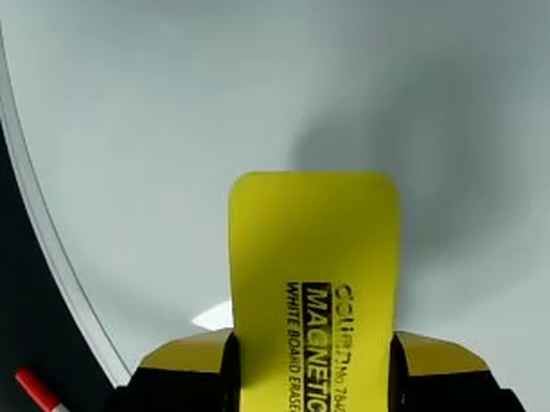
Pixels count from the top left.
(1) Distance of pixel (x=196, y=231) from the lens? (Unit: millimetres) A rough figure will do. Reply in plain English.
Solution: Roughly 183 millimetres from the viewpoint.
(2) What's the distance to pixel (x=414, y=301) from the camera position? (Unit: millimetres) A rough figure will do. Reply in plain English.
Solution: 167 millimetres from the camera.
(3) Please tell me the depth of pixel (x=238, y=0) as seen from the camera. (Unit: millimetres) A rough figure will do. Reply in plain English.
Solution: I'd estimate 176 millimetres.
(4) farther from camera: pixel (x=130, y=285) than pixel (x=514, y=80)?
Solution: yes
